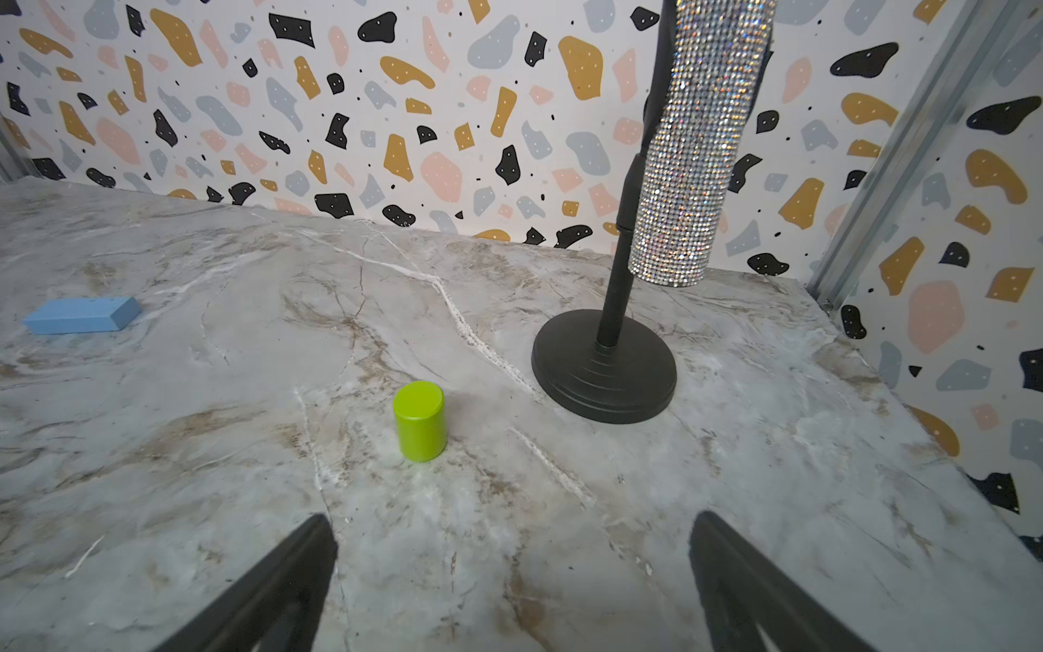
Would the green cylinder make it through a 48 millimeters-wide passage? Write 1 for yes and 0 for no. 1
What's the as-the-crow-flies distance from the black round stand @ (617,383) to the green cylinder @ (418,403)? Approx. 139 millimeters
Please tell me the depth of the green cylinder as seen from the camera. Approx. 213 millimeters
